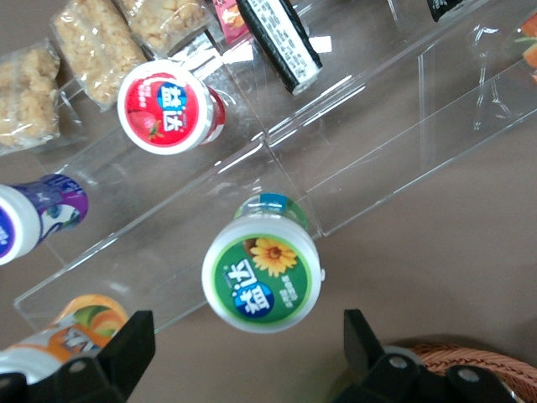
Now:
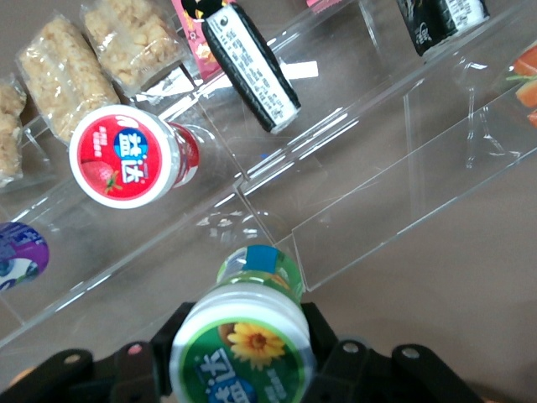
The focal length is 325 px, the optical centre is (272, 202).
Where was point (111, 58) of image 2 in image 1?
[141, 22]
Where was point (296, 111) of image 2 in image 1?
[318, 70]
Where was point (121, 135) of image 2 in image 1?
[163, 88]
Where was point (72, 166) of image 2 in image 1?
[120, 115]
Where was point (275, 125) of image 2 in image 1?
[298, 83]
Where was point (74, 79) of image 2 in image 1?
[107, 43]
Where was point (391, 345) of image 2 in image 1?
[394, 305]
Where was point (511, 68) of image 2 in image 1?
[519, 30]
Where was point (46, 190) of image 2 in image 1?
[81, 148]
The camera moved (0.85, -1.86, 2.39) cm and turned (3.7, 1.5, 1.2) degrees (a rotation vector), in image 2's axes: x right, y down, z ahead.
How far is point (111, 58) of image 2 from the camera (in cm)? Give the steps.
Match in image 1: (141, 22)
Lens distortion: small
With the camera's turn undone = (141, 22) rotated by (-3.7, -1.5, -1.2) degrees = (132, 50)
Shift in x = 132 - 111 = 21 px
Pixels from centre = 132 - 272 = -140 px
Depth = (focal length * move right - pixels from centre * move ahead) / shift = (325 * 0.85 - (-140) * 2.39) / 21 = (276.25 - (-334.6)) / 21 = 610.85 / 21 = 29.1 cm
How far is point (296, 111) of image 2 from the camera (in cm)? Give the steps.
Match in image 1: (318, 70)
Lens distortion: small
With the camera's turn undone = (318, 70) rotated by (-3.7, -1.5, -1.2) degrees = (306, 93)
Shift in y = 93 - 111 = -18 px
Pixels from centre = 93 - 202 = -109 px
Depth = (focal length * move down - pixels from centre * move ahead) / shift = (325 * (-1.86) - (-109) * 2.39) / (-18) = (-604.5 - (-260.51)) / (-18) = -343.99 / (-18) = 19.1 cm
